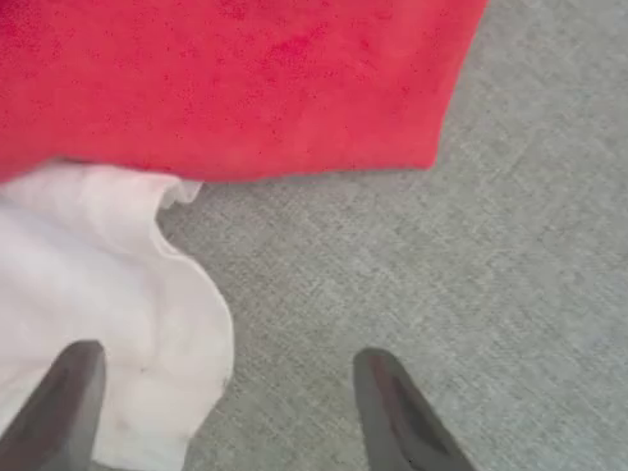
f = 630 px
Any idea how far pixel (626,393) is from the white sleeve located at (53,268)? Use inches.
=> About 5.2 in
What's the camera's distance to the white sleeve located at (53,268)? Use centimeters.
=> About 12.6 cm
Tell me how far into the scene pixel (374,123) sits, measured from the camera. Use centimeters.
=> About 14.9 cm
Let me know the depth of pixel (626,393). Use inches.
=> About 6.1 in
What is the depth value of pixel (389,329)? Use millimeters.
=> About 146 mm
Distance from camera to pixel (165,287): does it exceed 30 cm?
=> No
